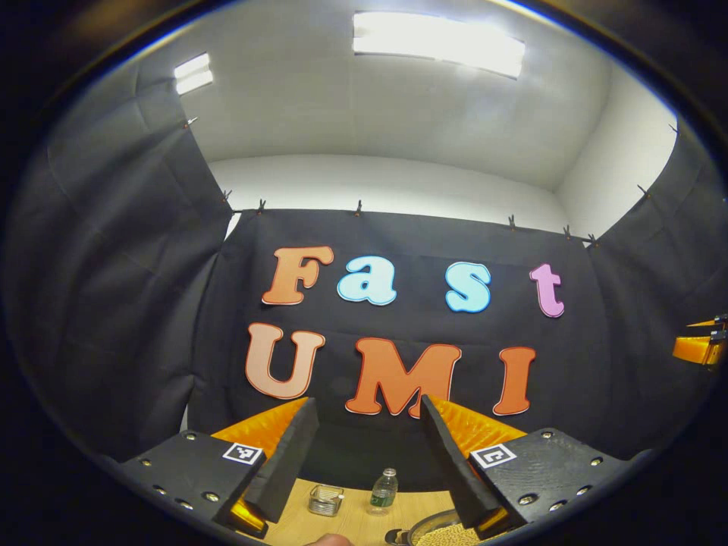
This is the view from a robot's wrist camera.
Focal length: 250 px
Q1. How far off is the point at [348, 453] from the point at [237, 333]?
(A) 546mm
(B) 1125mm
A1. A

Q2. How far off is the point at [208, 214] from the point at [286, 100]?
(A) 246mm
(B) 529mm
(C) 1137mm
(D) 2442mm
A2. C

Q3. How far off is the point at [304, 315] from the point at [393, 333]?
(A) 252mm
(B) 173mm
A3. A

